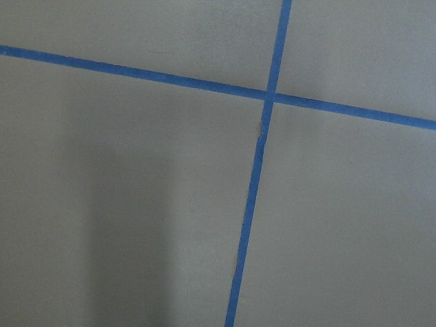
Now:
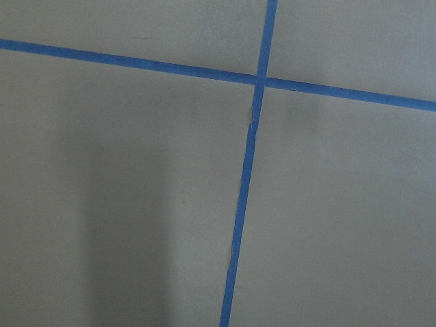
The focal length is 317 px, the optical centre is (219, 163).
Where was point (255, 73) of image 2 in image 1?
[265, 89]
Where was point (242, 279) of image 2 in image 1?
[246, 287]
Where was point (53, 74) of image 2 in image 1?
[70, 84]
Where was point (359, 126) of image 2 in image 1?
[363, 143]
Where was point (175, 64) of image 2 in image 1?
[188, 78]
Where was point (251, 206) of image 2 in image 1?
[257, 216]
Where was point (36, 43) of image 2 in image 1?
[55, 54]
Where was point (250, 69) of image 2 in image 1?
[260, 85]
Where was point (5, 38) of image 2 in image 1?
[25, 47]
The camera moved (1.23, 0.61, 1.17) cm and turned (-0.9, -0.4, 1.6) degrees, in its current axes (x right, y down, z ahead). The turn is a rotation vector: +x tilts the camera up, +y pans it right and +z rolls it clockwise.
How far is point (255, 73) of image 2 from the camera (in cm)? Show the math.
Same point in image 1: (265, 89)
Lens distortion: small
Corrected for the turn = (265, 89) rotated by (0.9, 0.4, -1.6) degrees = (265, 82)
Parallax in x = 265 - 255 = 10 px
Pixels from centre = 265 - 219 = 46 px
Depth = (focal length * move right - pixels from centre * move ahead) / parallax = (317 * 1.23 - 46 * 1.17) / 10 = (389.91 - 53.82) / 10 = 336.09 / 10 = 33.6 cm
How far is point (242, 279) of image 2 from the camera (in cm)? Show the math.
Same point in image 1: (246, 287)
Lens distortion: small
Corrected for the turn = (246, 287) rotated by (0.9, 0.4, -1.6) degrees = (251, 281)
Parallax in x = 251 - 242 = 9 px, too small to triangulate
Estimated depth: about 34.9 cm
